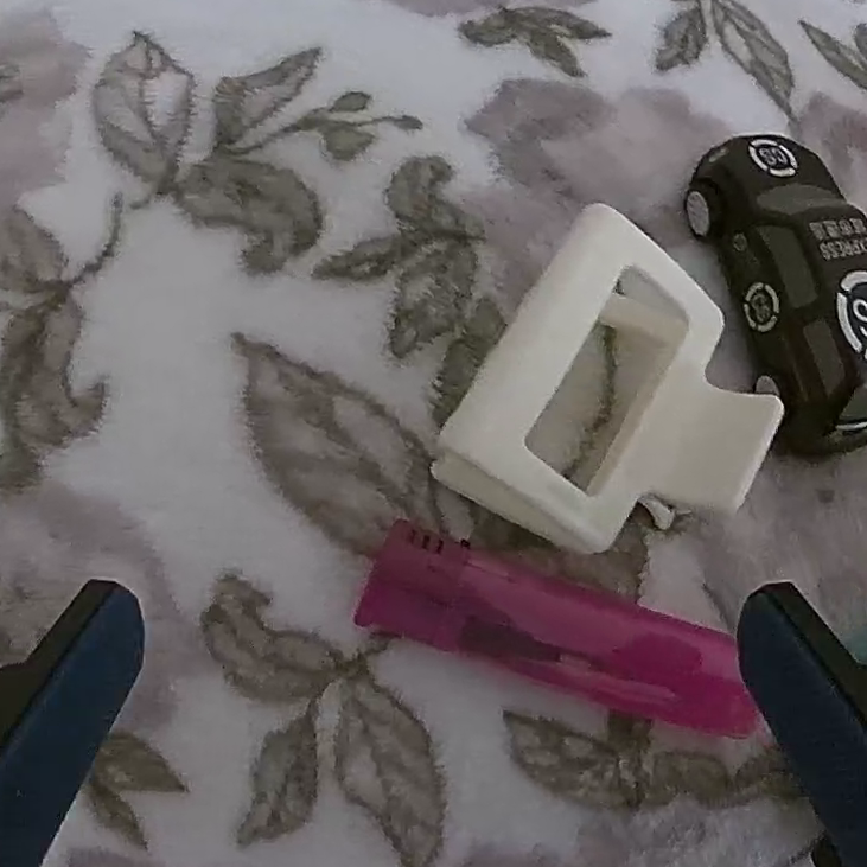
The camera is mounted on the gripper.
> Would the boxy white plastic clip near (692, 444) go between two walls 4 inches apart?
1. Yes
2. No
1
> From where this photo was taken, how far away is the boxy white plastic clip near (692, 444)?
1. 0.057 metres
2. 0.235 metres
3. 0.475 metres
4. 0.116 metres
4
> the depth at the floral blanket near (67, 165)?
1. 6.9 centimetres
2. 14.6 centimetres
2
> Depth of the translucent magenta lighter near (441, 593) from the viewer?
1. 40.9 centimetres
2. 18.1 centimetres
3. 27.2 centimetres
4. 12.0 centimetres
4
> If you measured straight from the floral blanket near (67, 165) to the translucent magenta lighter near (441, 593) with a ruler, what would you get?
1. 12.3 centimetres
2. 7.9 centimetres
1
